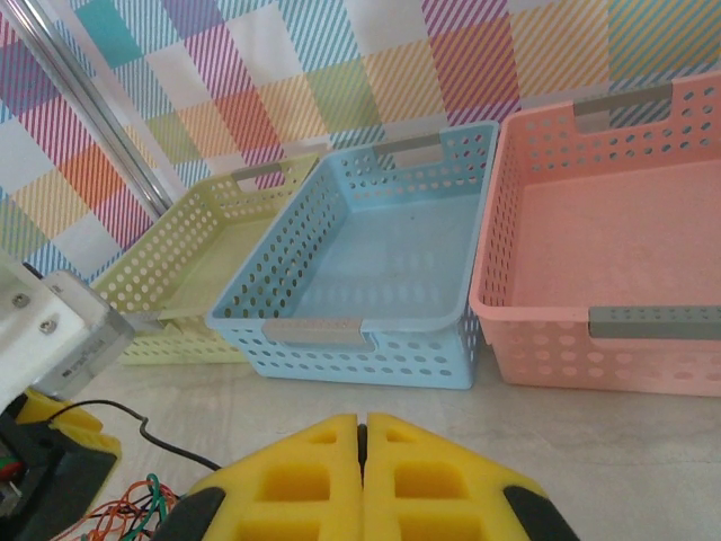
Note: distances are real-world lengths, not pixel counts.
I'm wondering how far point (x=246, y=162) is from point (x=383, y=409). Roughly is fine. Use a full sentence.
A string stretched from point (x=383, y=409) to point (x=246, y=162) would measure 53 cm.

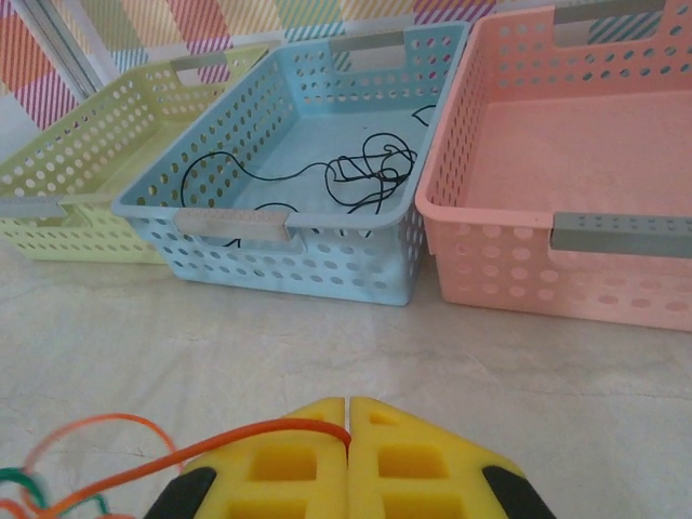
I'm wondering how far the yellow-green basket at pixel (x=65, y=162) is from point (x=517, y=383). Roughly is fine. Use a full sentence.
A string stretched from point (x=517, y=383) to the yellow-green basket at pixel (x=65, y=162) would measure 50 cm.

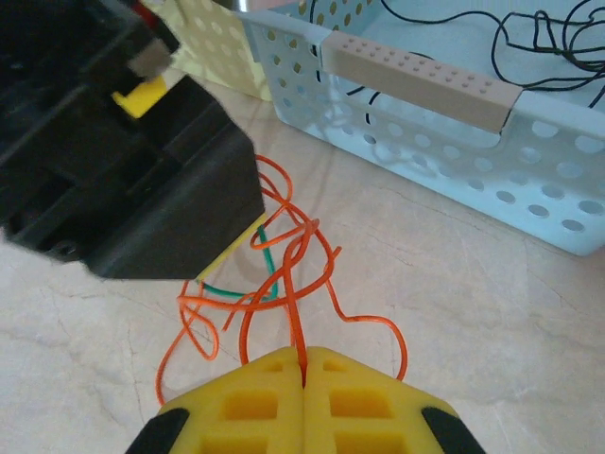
I'm wondering how far the pale desk at pixel (x=473, y=322) is from the light blue basket at pixel (x=529, y=188). Roughly is fine. Use a full sentence.
A string stretched from the light blue basket at pixel (x=529, y=188) to the pale desk at pixel (x=473, y=322) would measure 6 cm.

